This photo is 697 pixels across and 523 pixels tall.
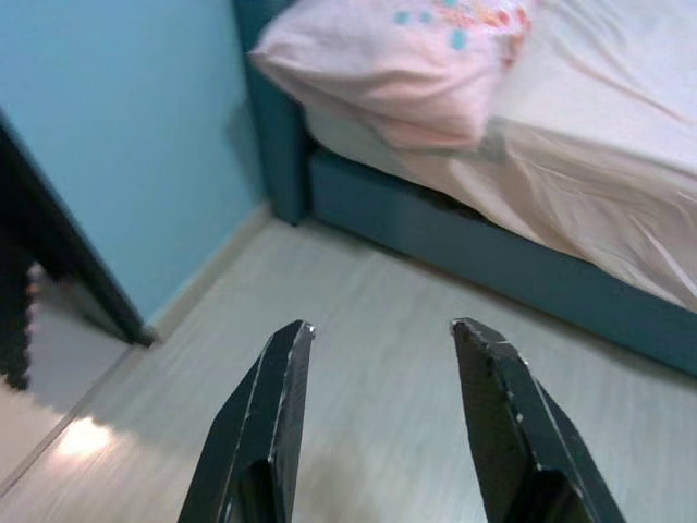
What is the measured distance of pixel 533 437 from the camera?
7.0cm

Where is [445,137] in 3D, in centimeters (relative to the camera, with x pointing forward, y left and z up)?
(70.2, -14.8, 19.4)

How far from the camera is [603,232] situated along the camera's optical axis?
744mm

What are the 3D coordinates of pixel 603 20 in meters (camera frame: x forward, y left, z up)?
(0.891, -0.503, 0.482)

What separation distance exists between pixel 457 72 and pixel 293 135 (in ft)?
1.290

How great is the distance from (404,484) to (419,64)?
2.285 ft

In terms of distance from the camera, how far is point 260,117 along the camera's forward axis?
934 millimetres

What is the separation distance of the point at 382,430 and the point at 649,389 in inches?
21.47

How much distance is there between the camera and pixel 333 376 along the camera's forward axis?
914 millimetres

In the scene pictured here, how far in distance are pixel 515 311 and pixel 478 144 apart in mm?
429

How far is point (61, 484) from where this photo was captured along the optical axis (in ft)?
2.609

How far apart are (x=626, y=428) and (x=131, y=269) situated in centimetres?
97.9

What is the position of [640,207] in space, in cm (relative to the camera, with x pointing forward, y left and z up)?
(69.2, -44.9, 8.4)

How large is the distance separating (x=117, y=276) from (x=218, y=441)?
2.756 feet

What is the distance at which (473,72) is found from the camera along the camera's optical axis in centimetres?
66.5

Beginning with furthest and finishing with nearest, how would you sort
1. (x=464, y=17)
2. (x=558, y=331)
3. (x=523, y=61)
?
(x=558, y=331) → (x=523, y=61) → (x=464, y=17)

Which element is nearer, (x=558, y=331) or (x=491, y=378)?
(x=491, y=378)

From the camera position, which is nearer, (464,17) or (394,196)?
(464,17)

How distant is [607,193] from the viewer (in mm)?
704

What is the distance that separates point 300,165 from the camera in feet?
3.278

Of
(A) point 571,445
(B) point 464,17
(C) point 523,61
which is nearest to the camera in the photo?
(A) point 571,445

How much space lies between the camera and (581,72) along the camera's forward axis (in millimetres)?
782

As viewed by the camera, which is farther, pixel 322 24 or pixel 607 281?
pixel 607 281
